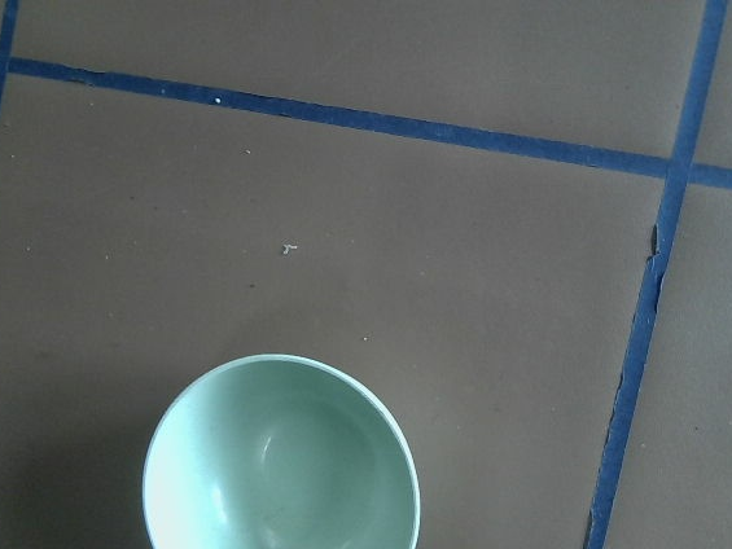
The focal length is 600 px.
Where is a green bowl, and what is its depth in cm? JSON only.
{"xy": [281, 490], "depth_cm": 31.9}
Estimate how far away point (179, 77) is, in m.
0.342
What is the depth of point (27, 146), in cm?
36.0
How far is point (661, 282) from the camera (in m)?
0.297
